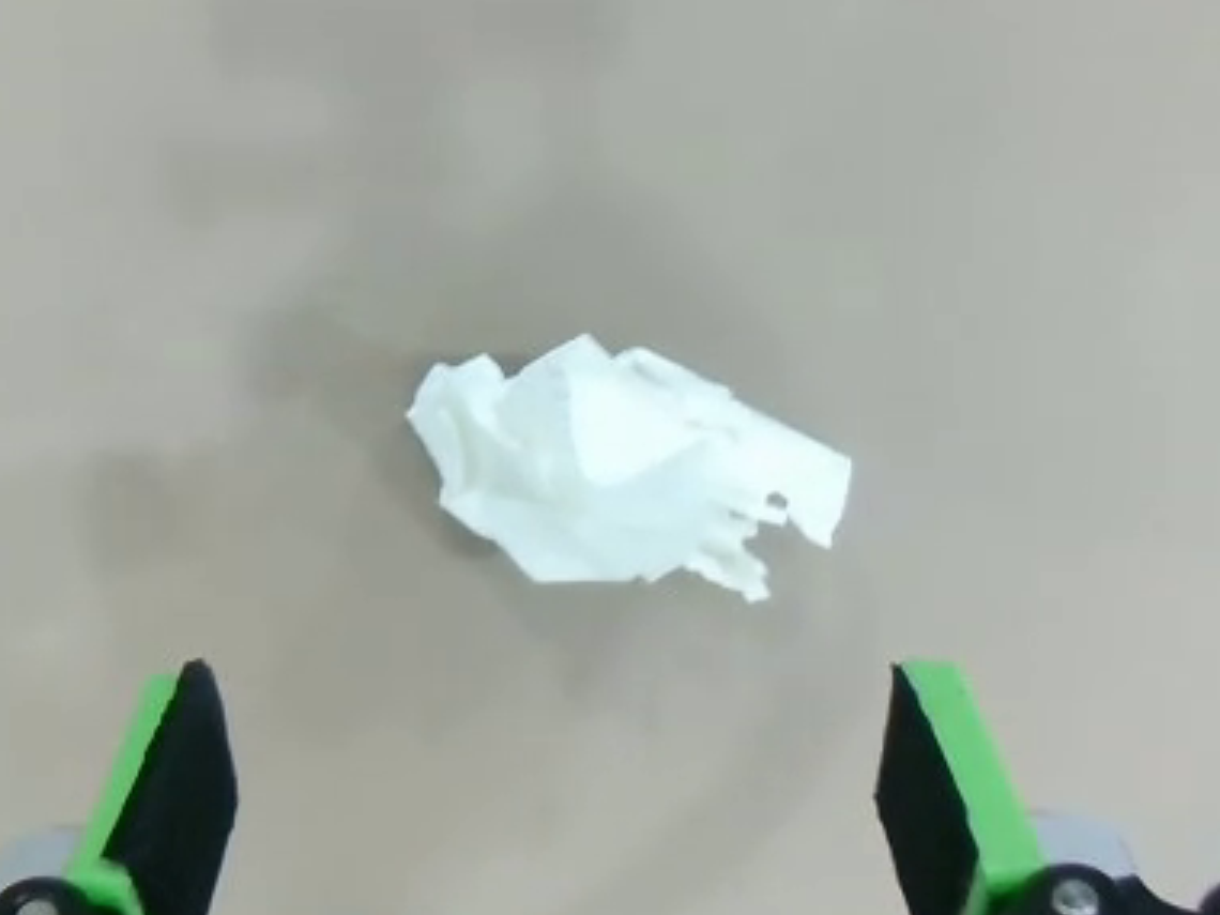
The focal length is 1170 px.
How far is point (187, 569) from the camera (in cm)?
23.9
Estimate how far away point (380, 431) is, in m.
0.24
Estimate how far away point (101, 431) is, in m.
0.23
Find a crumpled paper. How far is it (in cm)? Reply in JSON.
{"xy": [637, 467], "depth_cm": 20.5}
